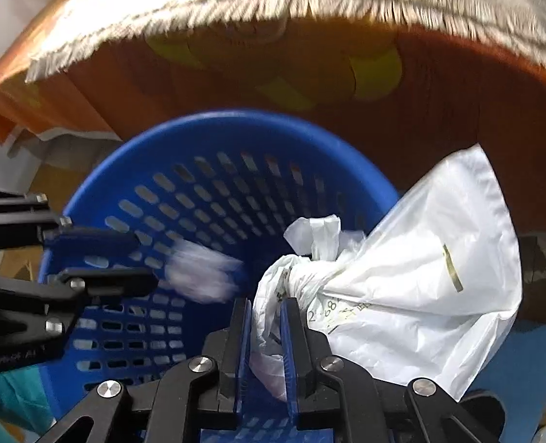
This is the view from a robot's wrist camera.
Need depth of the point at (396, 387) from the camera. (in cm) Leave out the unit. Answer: 6.7
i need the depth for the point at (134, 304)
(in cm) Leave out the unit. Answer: 24.9
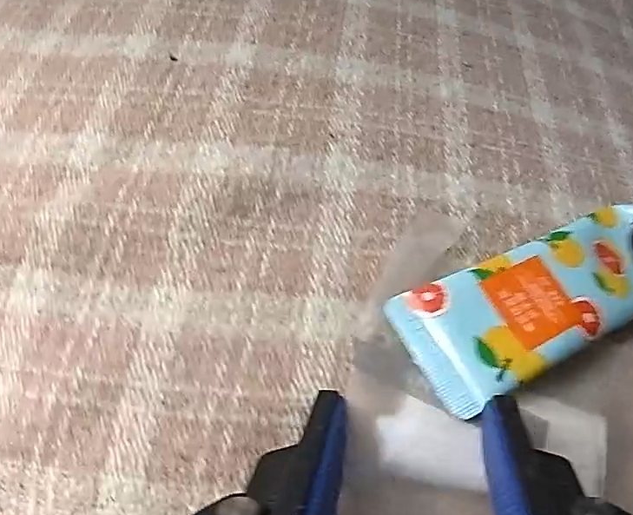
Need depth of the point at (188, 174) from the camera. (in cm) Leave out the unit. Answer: 14.9
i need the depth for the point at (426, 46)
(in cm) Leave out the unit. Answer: 19.6
